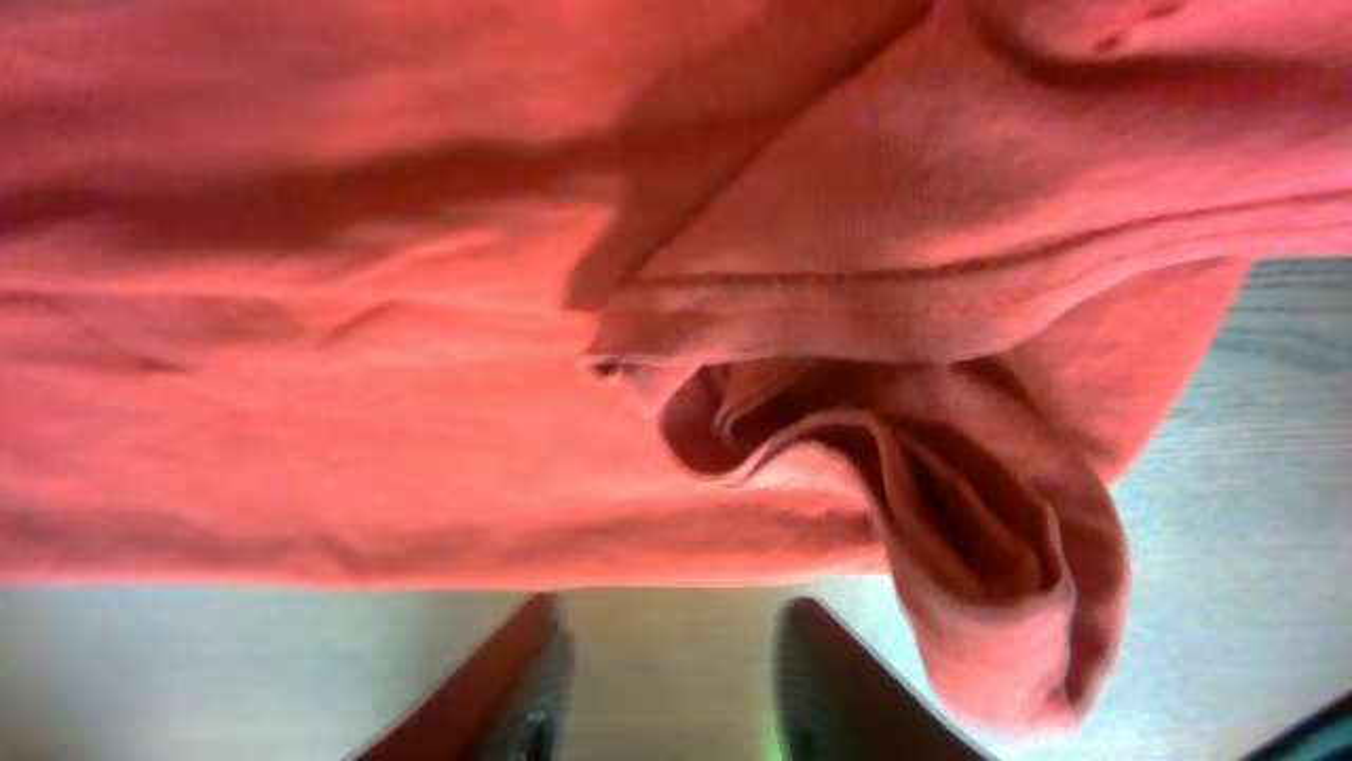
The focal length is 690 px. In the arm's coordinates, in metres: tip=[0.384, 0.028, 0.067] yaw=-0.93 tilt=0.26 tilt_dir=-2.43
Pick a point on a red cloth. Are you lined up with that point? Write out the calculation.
Red cloth: pixel (317, 172)
Where the gripper would land: (666, 405)
Gap right in the image: about -0.063 m
Gap up in the image: about 0.037 m
Image right, in the arm's axes = (cos(yaw), sin(yaw)) = (cos(-0.93), sin(-0.93)) = (0.598, -0.802)
Image up, in the arm's axes = (-sin(yaw), cos(yaw)) = (0.802, 0.598)
Move = gap right * image right + gap up * image up = -0.063 * (0.598, -0.802) + 0.037 * (0.802, 0.598) = (-0.008, 0.073) m
New position = tip + move = (0.384, 0.028) + (-0.008, 0.073) = (0.376, 0.101) m
Length of the move = sqrt((-0.008)^2 + 0.073^2) = 0.073 m
Lined up (within 0.02 m)? 0.073 >= 0.02, so no
